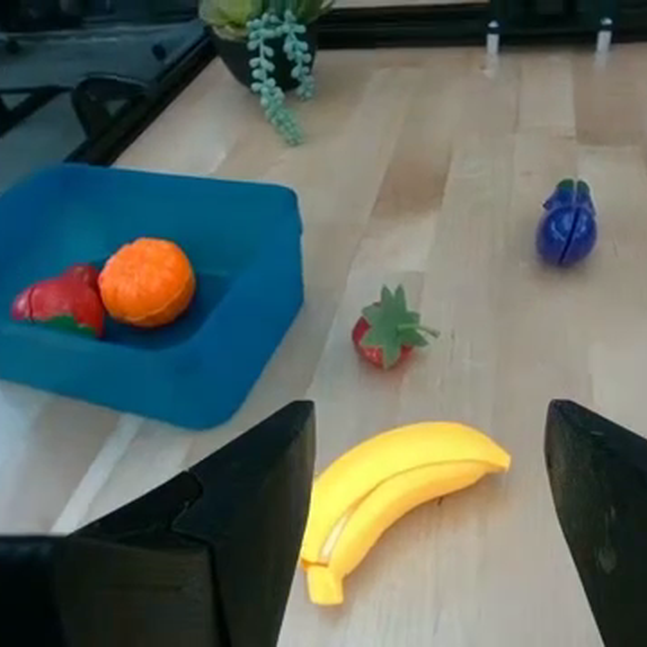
**Question:** With a horizontal ruler's zero at the left edge of the photo, which has the smaller reading, the orange at <146, 277> or the strawberry at <389, 333>?
1) the orange
2) the strawberry
**Answer:** 1

**Question:** If the picture were flipped upside down, would the strawberry at <389, 333> be above the yellow banana?
1) yes
2) no
**Answer:** 2

**Question:** With sorted(objs, key=lambda o: o.x), would the yellow banana appear before or after a detection at the image's centre column?
1) before
2) after
**Answer:** 2

**Question:** If a crop box centered on the yellow banana were slid until it was centered on the orange at <146, 277>, would it slide right or left?
1) left
2) right
**Answer:** 1

